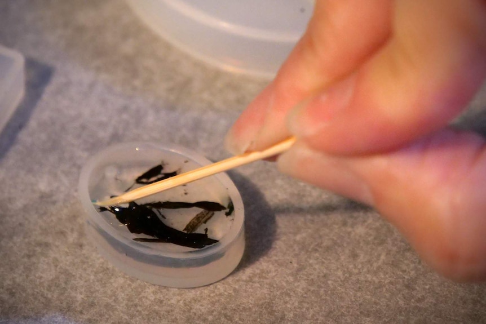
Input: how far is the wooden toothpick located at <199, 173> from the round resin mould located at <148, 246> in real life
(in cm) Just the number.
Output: 1.5
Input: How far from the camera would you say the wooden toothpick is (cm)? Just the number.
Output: 13.2
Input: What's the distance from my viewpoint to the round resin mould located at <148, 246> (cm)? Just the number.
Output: 13.2
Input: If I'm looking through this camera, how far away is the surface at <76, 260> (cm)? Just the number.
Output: 13.8
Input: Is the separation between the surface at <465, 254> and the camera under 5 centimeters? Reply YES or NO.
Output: NO
